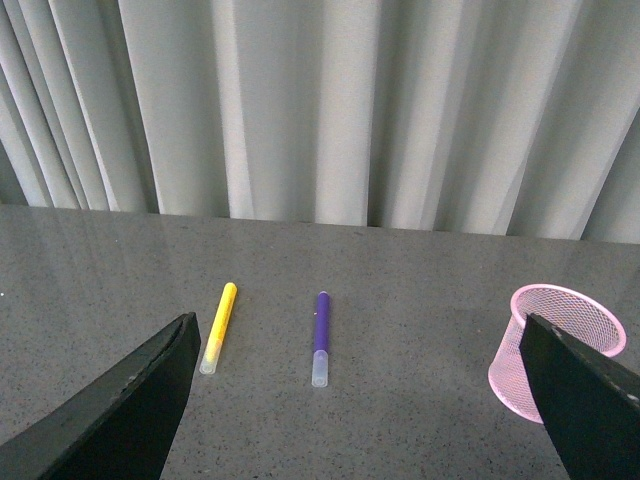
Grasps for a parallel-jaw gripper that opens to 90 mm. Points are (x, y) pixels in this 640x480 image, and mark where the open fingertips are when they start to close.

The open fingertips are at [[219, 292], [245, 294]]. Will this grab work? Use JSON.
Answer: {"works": false, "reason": "off_balance"}

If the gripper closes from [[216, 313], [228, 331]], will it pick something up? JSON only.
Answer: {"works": false, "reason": "slips"}

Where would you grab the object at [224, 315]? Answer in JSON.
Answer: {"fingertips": [[207, 321], [238, 323]]}

